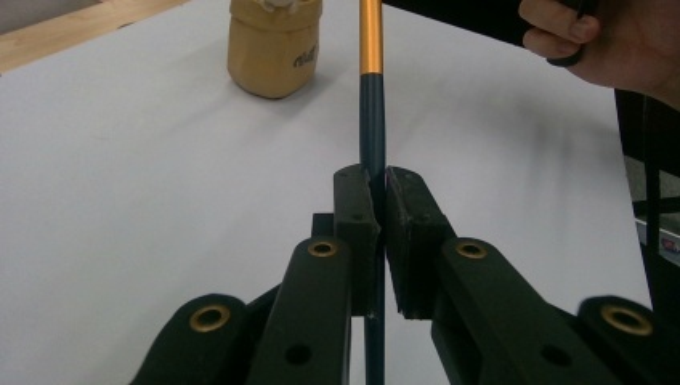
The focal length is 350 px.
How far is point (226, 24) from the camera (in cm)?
38.5
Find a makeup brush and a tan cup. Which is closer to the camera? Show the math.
Makeup brush: pixel (371, 97), depth ≈ 9.7 cm
Tan cup: pixel (275, 44), depth ≈ 27.1 cm
Comparison: 9.7 < 27.1
Closer: makeup brush
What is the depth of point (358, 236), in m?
0.08
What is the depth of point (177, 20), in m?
0.38
